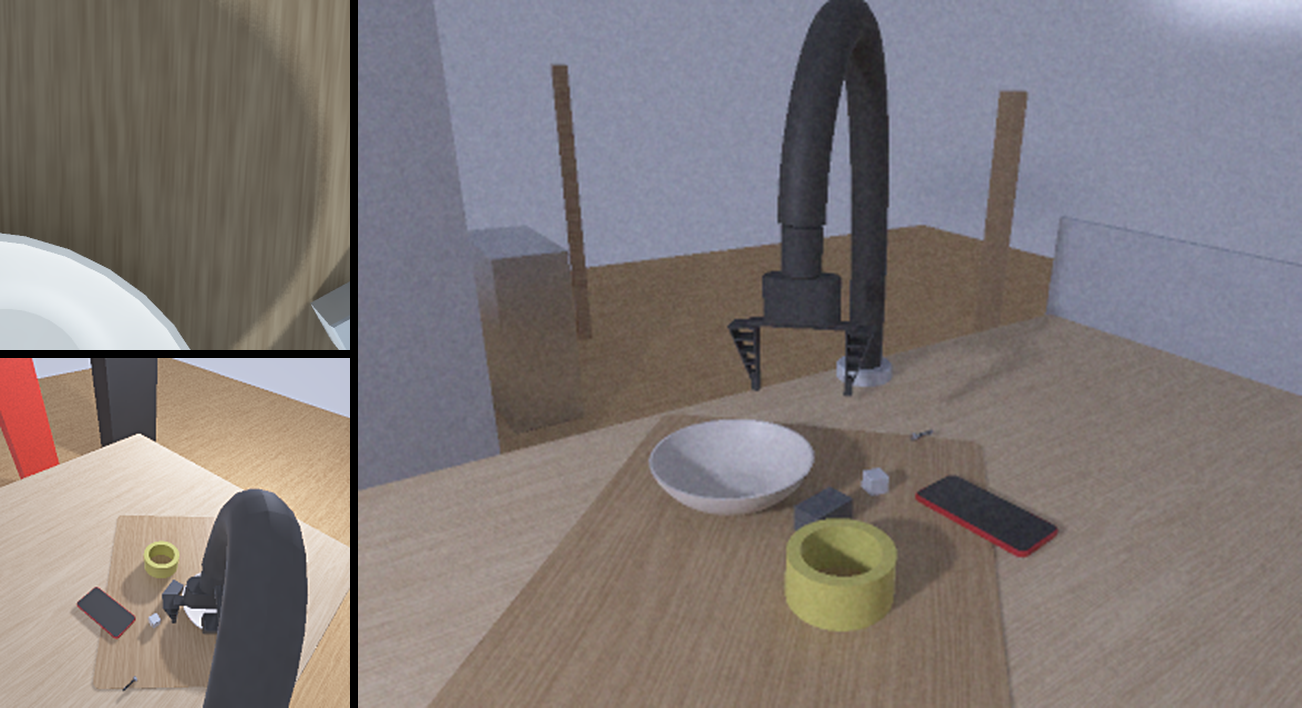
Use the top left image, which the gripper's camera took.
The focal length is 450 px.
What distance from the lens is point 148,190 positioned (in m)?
0.207

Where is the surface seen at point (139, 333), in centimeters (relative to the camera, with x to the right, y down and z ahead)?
(-1.6, 6.9, 19.7)

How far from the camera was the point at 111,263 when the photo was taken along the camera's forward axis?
21.2 centimetres

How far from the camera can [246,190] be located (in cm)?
21.3

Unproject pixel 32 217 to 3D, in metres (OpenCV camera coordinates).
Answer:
(-0.066, 0.020, 0.203)

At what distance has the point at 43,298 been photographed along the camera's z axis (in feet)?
0.676

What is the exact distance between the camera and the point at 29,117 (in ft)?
0.635

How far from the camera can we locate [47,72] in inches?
7.51

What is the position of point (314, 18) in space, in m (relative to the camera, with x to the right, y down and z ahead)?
(0.060, -0.068, 0.201)

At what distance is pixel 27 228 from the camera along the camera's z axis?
204mm

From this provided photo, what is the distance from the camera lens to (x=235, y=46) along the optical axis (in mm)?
199

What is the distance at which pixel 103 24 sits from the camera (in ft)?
0.622
